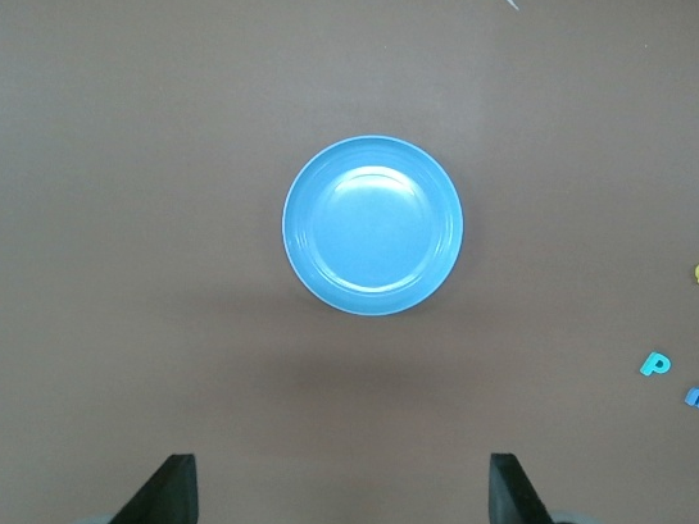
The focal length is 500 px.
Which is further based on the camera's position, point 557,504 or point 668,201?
point 557,504

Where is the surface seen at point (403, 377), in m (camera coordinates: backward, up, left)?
(-0.594, -0.139, -0.065)

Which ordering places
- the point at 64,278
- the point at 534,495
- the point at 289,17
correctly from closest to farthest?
the point at 534,495
the point at 289,17
the point at 64,278

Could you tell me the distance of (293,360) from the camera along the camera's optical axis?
1.952 feet

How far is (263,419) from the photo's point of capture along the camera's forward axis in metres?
0.61

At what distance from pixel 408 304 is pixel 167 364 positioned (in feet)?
0.97

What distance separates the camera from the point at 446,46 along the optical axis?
0.54 metres

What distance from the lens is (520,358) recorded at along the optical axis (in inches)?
23.07

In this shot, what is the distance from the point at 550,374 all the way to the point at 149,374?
485 millimetres

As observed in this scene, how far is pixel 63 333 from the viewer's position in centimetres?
60.0

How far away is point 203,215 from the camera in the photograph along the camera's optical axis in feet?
1.88

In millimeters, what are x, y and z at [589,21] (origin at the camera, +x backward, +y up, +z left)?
(-530, 262, -260)

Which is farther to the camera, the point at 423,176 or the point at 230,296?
the point at 230,296

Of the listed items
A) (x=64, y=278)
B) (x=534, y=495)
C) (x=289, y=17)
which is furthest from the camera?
(x=64, y=278)

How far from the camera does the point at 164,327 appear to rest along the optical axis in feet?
1.95

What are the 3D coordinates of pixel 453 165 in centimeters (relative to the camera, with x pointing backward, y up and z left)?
(-55.8, 10.8, -11.7)

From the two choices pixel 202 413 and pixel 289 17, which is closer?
pixel 289 17

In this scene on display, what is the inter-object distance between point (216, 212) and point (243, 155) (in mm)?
71

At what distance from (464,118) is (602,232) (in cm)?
20.7

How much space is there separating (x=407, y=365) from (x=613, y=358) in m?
0.25

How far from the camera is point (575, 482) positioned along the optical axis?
0.61 meters

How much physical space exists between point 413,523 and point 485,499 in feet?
0.32

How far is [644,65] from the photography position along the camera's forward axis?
53.4cm
